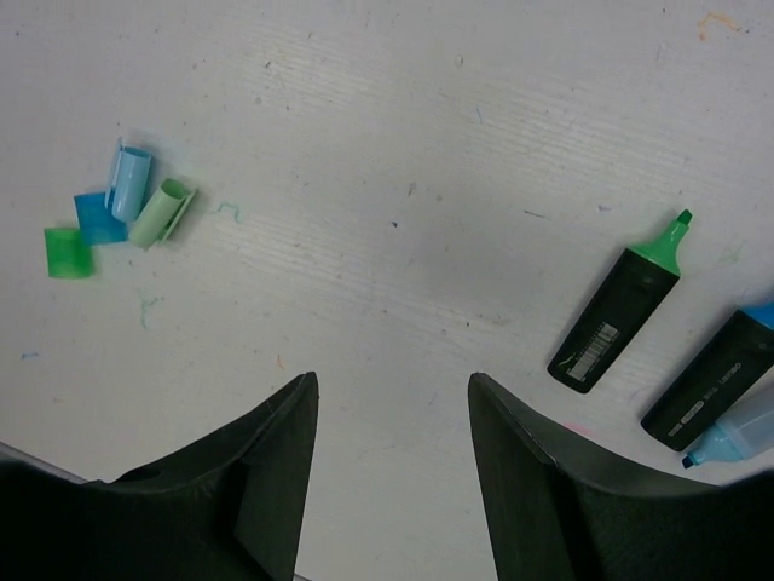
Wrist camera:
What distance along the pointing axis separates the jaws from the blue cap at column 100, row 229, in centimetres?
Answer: Roughly 13.0 centimetres.
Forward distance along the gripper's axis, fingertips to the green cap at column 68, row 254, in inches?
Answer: Roughly 4.9 inches.
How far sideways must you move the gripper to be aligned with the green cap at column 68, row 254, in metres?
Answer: Should be 0.202 metres left.
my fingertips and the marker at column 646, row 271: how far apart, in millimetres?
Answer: About 136 millimetres from the marker at column 646, row 271.
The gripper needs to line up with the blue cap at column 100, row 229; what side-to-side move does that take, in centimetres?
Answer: It's 17.6 centimetres left.
